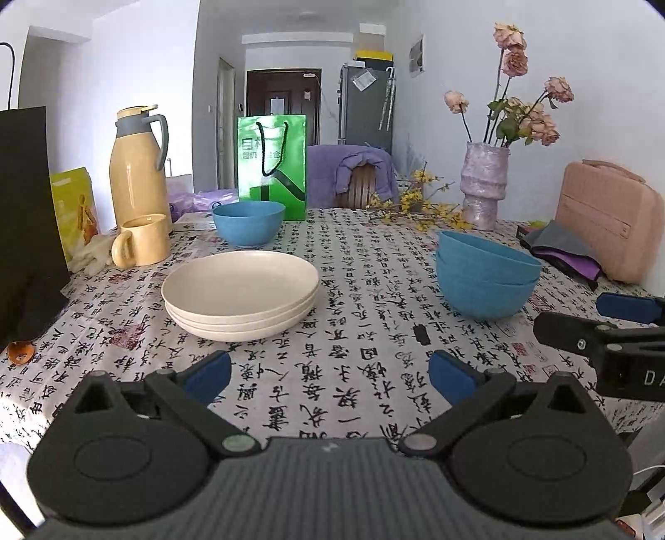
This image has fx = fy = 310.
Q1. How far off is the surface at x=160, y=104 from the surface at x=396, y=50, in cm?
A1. 243.4 centimeters

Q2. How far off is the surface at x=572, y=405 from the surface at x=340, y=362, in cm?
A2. 24.8 centimeters

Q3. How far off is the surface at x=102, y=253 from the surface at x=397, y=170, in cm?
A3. 280.9 centimeters

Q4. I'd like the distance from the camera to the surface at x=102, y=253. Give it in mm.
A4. That's 493 millimeters.

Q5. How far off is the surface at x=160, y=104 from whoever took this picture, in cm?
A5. 230.2 centimeters, roughly.

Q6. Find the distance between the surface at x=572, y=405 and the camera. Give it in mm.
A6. 67 millimeters, roughly.

